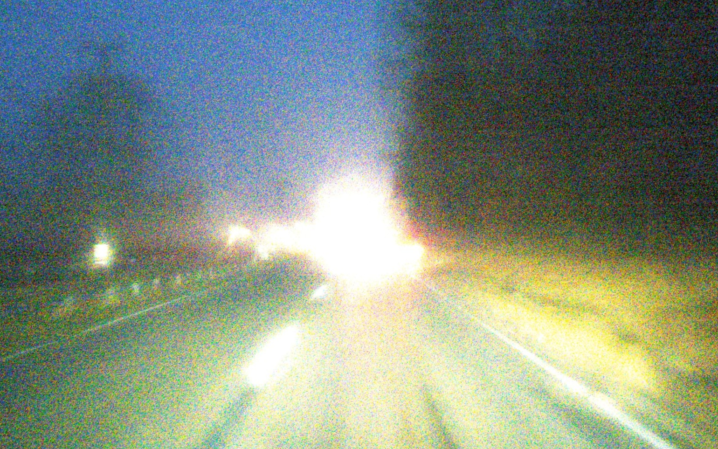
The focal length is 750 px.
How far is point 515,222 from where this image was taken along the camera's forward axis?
3909 centimetres

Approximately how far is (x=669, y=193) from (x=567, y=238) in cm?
814

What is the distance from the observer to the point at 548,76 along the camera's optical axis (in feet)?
95.8

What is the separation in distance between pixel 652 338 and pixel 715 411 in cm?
453

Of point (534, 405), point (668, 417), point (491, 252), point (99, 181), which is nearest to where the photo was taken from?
point (668, 417)

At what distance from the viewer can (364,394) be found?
7.46 metres

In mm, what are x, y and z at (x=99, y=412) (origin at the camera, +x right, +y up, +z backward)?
(-2341, -1617, -6838)

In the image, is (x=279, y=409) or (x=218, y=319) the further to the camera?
(x=218, y=319)

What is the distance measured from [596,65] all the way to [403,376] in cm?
1783

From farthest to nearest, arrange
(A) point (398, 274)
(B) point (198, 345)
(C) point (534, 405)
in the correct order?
(A) point (398, 274)
(B) point (198, 345)
(C) point (534, 405)

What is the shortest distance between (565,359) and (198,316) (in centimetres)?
820

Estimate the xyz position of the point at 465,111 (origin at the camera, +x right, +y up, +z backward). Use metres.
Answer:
(4.84, 4.93, -34.35)

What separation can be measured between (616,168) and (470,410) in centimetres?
1527

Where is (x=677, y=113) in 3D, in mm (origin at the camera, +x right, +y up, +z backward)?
(7772, 2595, -18168)

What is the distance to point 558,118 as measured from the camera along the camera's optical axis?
29133mm

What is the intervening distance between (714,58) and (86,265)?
2083 centimetres

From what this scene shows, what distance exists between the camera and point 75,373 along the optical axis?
8976mm

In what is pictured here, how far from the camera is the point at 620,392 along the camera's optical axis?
304 inches

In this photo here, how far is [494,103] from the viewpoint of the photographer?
110 ft

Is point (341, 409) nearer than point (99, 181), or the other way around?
point (341, 409)

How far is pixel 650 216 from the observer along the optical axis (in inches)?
708

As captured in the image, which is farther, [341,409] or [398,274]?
[398,274]

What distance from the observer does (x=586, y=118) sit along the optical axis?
2500 centimetres
